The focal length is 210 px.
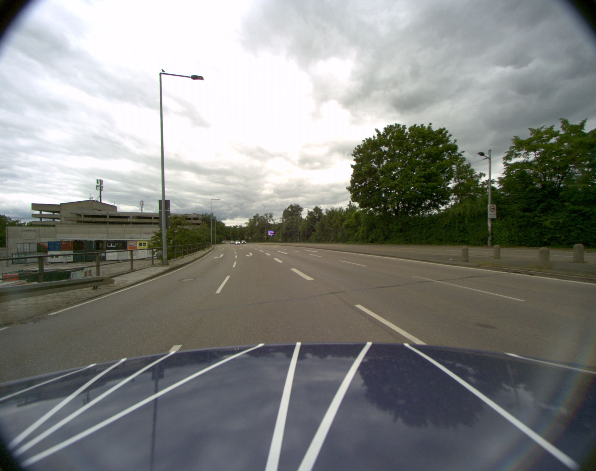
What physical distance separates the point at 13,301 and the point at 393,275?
10755 mm

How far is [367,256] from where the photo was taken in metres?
15.6

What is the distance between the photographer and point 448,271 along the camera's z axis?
874 centimetres

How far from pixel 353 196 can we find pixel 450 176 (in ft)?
38.1

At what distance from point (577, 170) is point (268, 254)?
2376 centimetres

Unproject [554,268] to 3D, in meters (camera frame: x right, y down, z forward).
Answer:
(9.74, 1.17, 7.97)

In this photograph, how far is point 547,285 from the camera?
6102 millimetres

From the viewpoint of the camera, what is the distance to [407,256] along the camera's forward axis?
14.1m

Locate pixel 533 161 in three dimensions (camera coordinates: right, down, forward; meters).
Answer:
(19.30, -6.27, 17.24)

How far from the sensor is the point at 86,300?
6104 millimetres

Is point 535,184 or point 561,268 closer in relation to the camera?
point 561,268

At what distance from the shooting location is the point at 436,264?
1050 centimetres

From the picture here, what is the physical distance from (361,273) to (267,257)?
402 inches

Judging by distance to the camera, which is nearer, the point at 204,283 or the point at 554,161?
the point at 204,283

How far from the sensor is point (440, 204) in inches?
985

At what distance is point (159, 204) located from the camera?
475 inches

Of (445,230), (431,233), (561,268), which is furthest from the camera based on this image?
(431,233)

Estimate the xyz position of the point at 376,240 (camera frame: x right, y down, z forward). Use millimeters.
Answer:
(12246, 415, 33080)

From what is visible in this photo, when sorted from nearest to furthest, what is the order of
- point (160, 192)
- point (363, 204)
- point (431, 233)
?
1. point (160, 192)
2. point (431, 233)
3. point (363, 204)

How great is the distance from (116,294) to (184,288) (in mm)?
2006

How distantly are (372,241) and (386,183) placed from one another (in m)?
13.0

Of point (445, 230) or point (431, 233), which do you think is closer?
point (445, 230)

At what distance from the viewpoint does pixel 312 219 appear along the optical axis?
55.4 m
